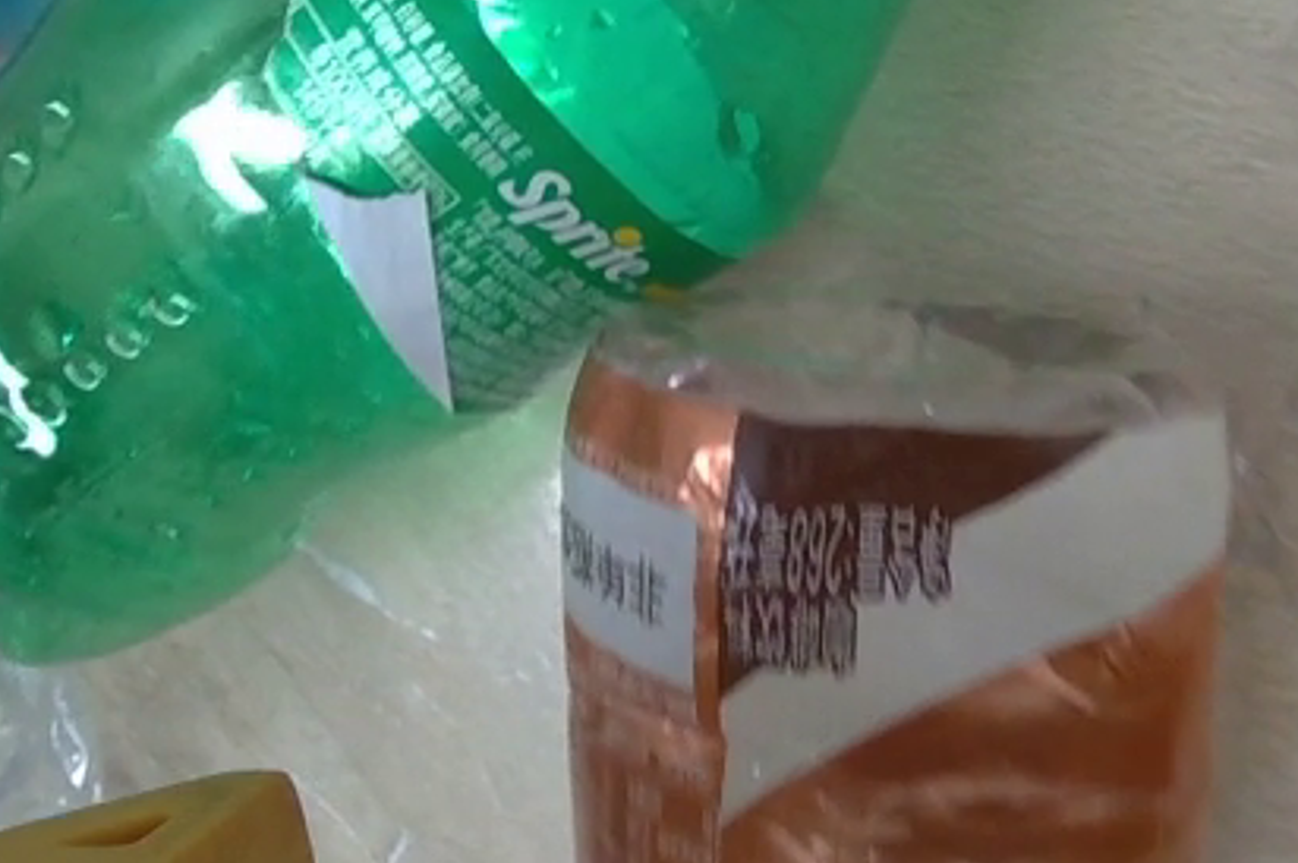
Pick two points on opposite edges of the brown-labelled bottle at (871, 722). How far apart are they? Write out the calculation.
Real span ≈ 5.0 cm
Edges: (571, 722), (1211, 722)
Span in pixels = 1211 - 571 = 640 px
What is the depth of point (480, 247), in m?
0.105
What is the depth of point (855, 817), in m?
0.087
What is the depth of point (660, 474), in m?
0.090
